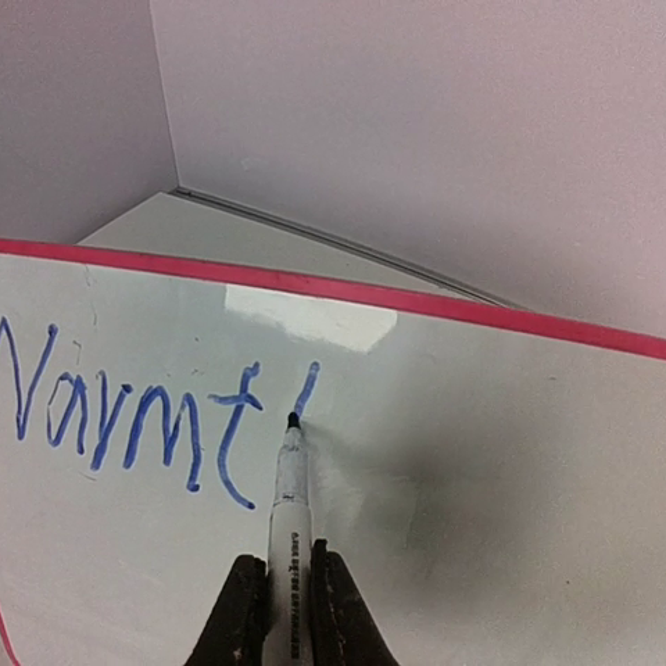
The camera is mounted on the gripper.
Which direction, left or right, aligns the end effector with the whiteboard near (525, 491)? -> Right, I think.
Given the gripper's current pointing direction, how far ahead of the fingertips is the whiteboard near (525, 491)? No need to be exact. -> 3 centimeters.
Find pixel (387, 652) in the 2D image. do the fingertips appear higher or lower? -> In the 2D image, the fingertips appear higher than pixel (387, 652).
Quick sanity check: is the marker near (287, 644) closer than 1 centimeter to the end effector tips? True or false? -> False
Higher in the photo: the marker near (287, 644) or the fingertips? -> In the photo, the fingertips appear higher than the marker near (287, 644).
